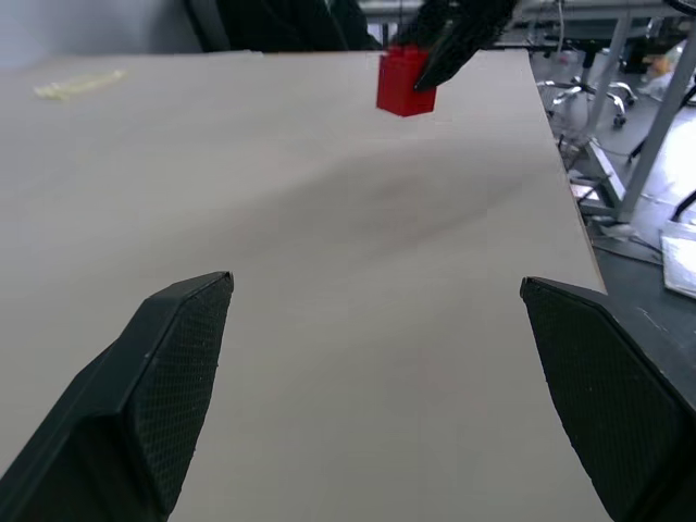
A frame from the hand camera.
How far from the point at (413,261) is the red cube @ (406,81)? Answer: 15.3 cm.
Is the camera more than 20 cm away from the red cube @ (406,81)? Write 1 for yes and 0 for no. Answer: 1
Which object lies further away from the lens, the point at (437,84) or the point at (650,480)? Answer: The point at (437,84).
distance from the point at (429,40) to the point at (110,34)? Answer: 81.2 cm.
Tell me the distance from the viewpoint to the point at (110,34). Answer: 85.1 cm.
